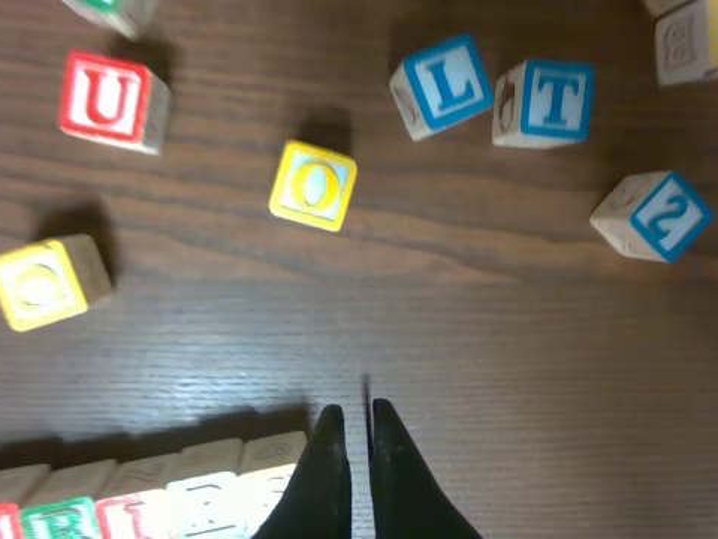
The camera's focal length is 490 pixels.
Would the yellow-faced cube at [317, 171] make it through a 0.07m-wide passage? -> yes
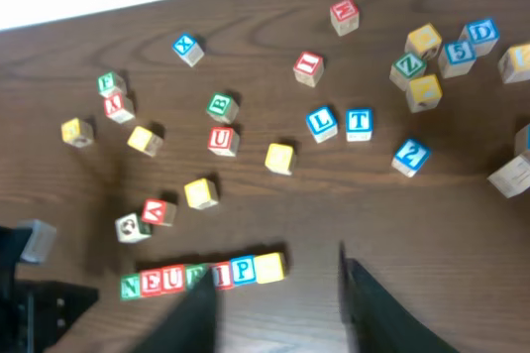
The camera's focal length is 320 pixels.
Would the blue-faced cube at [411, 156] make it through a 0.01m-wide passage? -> no
